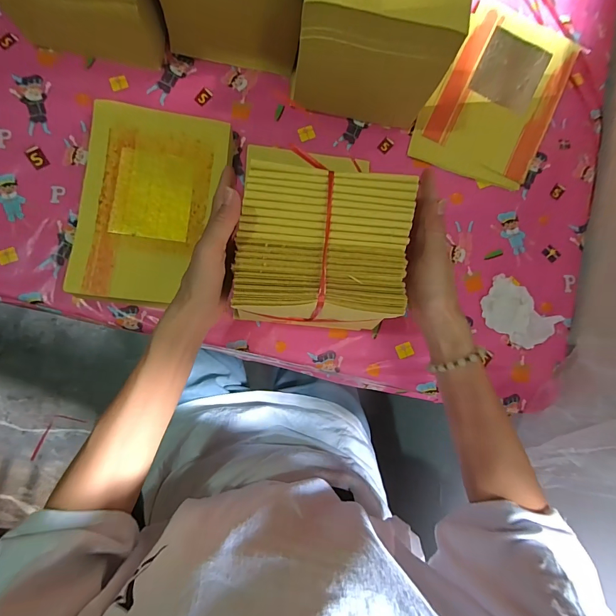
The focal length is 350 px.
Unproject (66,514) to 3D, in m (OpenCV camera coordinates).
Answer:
(-0.195, 0.166, 0.273)

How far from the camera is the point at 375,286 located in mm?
336

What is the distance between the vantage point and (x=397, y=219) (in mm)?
346

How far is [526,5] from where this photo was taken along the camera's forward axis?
1.755 feet

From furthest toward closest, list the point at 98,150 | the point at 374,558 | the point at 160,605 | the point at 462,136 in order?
1. the point at 462,136
2. the point at 98,150
3. the point at 374,558
4. the point at 160,605

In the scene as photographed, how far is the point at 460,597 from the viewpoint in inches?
10.80

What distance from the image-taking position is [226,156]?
1.424 feet

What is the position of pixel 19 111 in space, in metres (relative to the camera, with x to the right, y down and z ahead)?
(-0.348, -0.236, 0.424)

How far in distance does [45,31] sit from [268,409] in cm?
57.1

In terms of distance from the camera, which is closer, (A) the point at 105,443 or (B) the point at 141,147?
(A) the point at 105,443

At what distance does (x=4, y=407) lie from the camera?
1.049m

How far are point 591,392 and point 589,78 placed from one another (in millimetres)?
453

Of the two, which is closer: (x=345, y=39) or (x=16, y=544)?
(x=16, y=544)

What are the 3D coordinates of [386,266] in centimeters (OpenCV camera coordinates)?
(7.4, -4.0, 34.2)

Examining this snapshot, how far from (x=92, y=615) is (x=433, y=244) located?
0.388 m

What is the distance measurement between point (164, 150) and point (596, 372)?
1.881ft

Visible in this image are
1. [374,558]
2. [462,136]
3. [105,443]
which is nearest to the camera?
[374,558]

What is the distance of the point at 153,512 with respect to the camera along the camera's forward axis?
42.7 centimetres

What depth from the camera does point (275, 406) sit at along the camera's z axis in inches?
22.56

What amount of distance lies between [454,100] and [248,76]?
0.283 metres

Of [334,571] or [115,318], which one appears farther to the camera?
[115,318]

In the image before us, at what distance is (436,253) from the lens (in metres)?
0.337

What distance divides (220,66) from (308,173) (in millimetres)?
262
